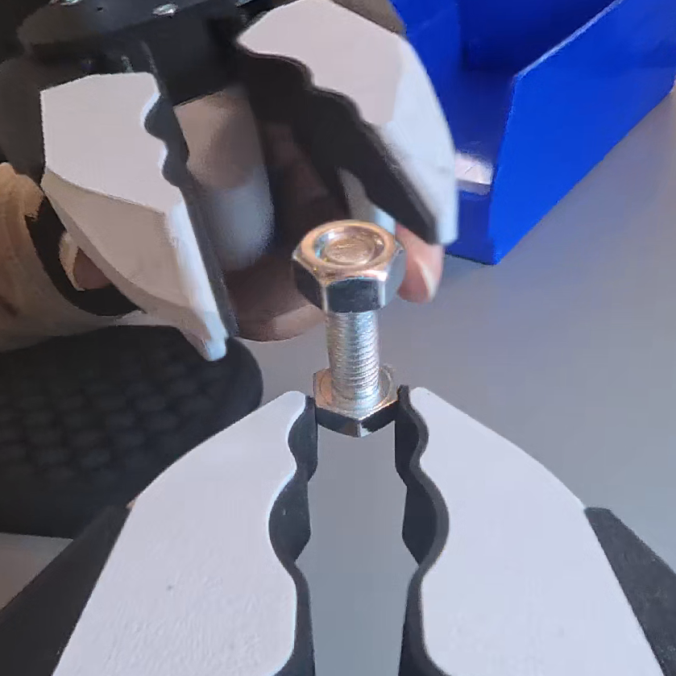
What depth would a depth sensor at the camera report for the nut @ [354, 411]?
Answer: 12.4 centimeters.
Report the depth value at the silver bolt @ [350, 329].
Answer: 11.6 centimeters.
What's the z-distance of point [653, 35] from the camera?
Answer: 43.2 centimeters.
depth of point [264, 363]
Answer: 34.4 centimeters.
